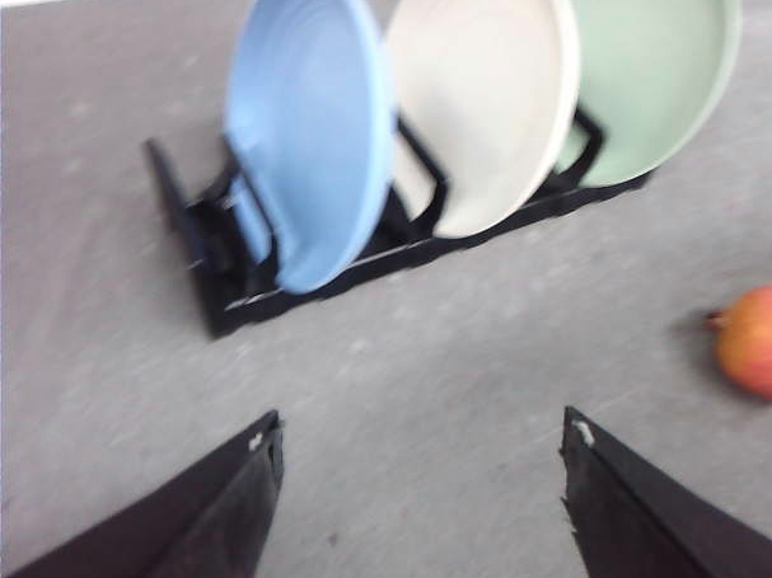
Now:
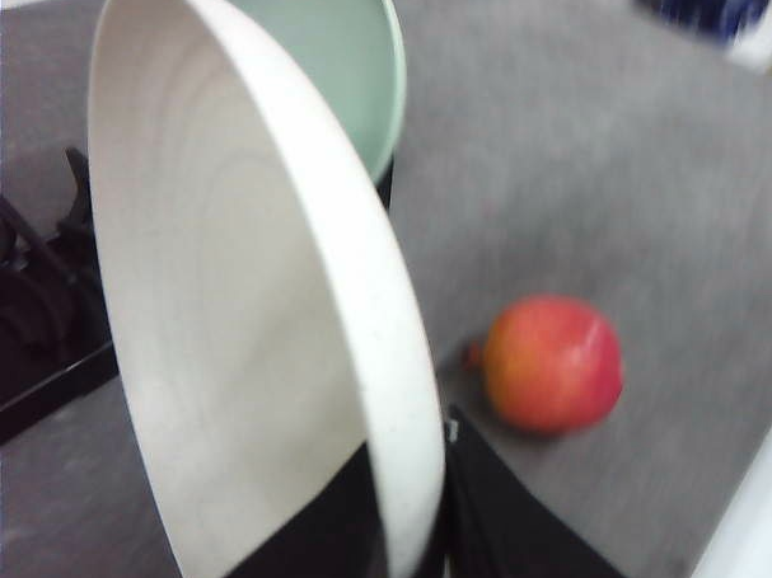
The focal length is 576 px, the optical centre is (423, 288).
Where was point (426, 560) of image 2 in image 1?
on the gripper
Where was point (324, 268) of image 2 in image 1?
moved
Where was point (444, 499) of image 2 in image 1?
on the gripper
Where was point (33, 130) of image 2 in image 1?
hidden
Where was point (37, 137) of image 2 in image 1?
hidden
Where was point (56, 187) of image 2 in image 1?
hidden
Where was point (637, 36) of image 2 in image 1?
out of view
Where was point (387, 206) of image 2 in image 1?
[645, 184]
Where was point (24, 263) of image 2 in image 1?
hidden
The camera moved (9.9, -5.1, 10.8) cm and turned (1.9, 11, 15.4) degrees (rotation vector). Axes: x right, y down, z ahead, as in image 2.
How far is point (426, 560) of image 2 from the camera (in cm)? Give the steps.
In image 1: it moves with the camera, so can't triangulate
Depth by eye ≈ 9.1 cm
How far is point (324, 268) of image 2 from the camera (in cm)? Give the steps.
In image 1: it moved, so can't triangulate
Depth by eye ≈ 7.9 cm
